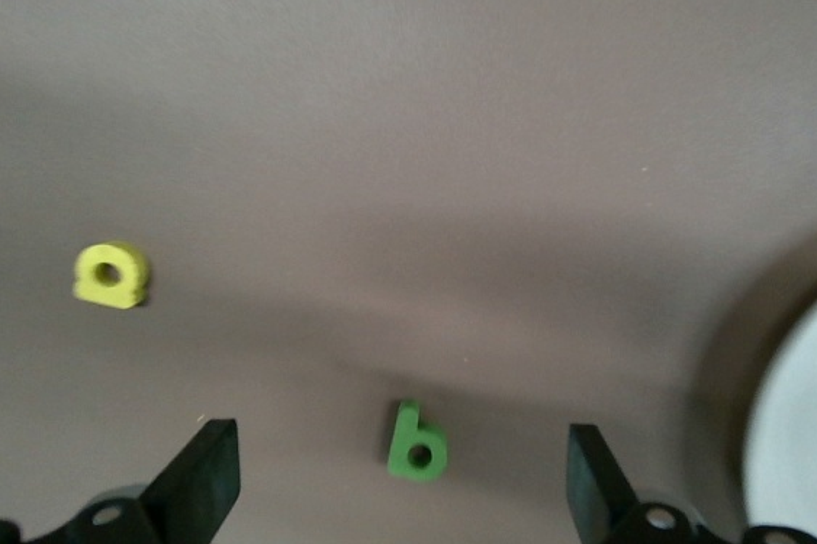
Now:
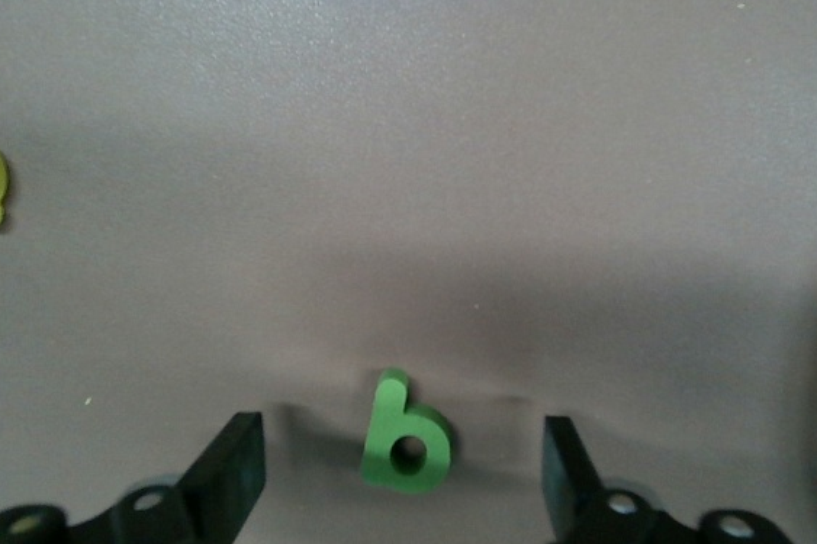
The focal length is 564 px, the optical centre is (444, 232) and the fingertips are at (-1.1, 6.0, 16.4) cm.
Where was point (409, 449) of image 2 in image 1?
[419, 451]
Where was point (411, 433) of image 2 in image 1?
[422, 442]
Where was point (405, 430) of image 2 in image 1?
[417, 440]
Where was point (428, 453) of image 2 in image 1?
[433, 457]
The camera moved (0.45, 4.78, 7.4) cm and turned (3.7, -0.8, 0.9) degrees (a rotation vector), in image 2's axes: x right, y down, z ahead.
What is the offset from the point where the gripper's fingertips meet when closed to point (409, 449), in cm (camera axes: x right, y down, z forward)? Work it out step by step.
Match in image 1: (419, 451)
Lens distortion: small
With the camera's turn undone = (419, 451) rotated by (-3.7, 0.8, -0.9) degrees = (430, 494)
Shift in y = 494 − 449 = 45 px
Pixels from centre = 494 − 232 = 262 px
Depth = (focal length × move down − pixels from centre × move ahead) ÷ shift = (564 × 4.78 − 262 × 7.4) ÷ 45 = (2695.92 − 1938.8) ÷ 45 = 757.12 ÷ 45 = 16.8 cm
Right of the camera = (x − centre x) × depth ÷ focal length = (409 − 444) × 16.8 ÷ 564 = -1.0 cm
Down from the camera = (y − centre y) × depth ÷ focal length = (449 − 232) × 16.8 ÷ 564 = 6.5 cm
Offset = (right, down, depth) − fingertips = (-1.0, 6.5, 16.8) − (-1.1, 6.0, 16.4) = (0.1, 0.5, 0.4) cm
Between the fingers? yes
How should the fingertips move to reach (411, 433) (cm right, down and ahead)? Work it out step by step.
Match in image 1: (422, 442)
Lens distortion: small
With the camera's turn undone = (422, 442) rotated by (-3.7, 0.8, -0.9) degrees = (433, 485)
Shift in y = 485 − 433 = 52 px
Pixels from centre = 485 − 232 = 253 px
Depth = (focal length × move down − pixels from centre × move ahead) ÷ shift = (564 × 4.78 − 253 × 7.4) ÷ 52 = (2695.92 − 1872.2) ÷ 52 = 823.72 ÷ 52 = 15.8 cm
Right of the camera = (x − centre x) × depth ÷ focal length = (411 − 444) × 15.8 ÷ 564 = -0.9 cm
Down from the camera = (y − centre y) × depth ÷ focal length = (433 − 232) × 15.8 ÷ 564 = 5.6 cm
Offset = (right, down, depth) − fingertips = (-0.9, 5.6, 15.8) − (-1.1, 6.0, 16.4) = (0.2, -0.4, -0.6) cm
Between the fingers? yes
